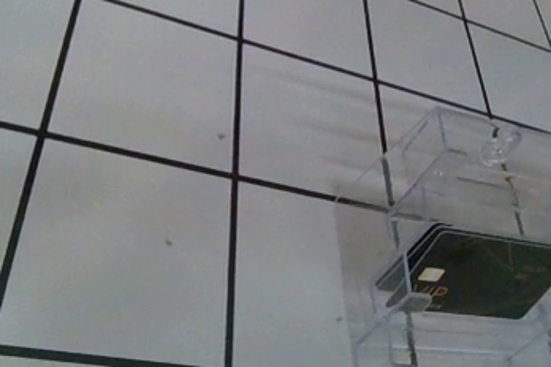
Prompt: The black rectangular credit card at (475,274): how far in front of the fingers, along the direction the hand points?
Options: 6.3 in | 3.1 in
Response: 6.3 in

Prompt: Tell me the sideways offset of the black rectangular credit card at (475,274) relative to the end effector.
Options: 3.4 in right | 3.4 in left
Response: 3.4 in right

